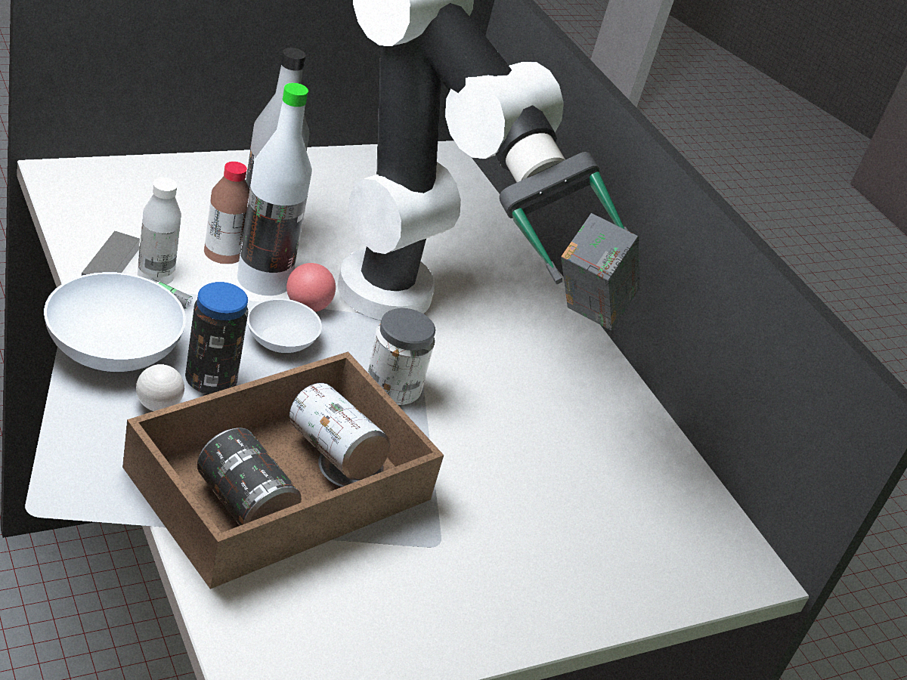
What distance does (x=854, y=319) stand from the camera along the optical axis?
3.648 m

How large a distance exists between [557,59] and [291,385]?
27.14 inches

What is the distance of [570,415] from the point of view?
69.72 inches

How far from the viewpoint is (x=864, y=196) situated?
166.29 inches

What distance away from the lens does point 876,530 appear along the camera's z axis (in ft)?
9.807

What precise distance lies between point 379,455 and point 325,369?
5.91 inches

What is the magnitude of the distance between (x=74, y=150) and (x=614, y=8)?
2.606 metres

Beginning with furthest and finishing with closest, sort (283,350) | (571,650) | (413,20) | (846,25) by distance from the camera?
(846,25) > (283,350) > (413,20) > (571,650)

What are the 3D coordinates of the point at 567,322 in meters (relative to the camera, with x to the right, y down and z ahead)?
(0.165, -0.026, 1.934)

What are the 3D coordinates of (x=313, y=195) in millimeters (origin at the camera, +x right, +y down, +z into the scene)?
(-215, -222, 2043)

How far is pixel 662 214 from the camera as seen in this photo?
1.785 metres

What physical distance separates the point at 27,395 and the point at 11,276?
258mm

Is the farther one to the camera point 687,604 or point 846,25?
point 846,25

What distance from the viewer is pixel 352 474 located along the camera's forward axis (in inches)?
60.16

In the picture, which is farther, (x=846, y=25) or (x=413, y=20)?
(x=846, y=25)

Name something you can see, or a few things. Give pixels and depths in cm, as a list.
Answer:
- bottle (227, 215): 180.9 cm
- jar (402, 353): 165.0 cm

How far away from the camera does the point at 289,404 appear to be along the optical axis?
5.349 ft

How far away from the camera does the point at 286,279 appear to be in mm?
1824
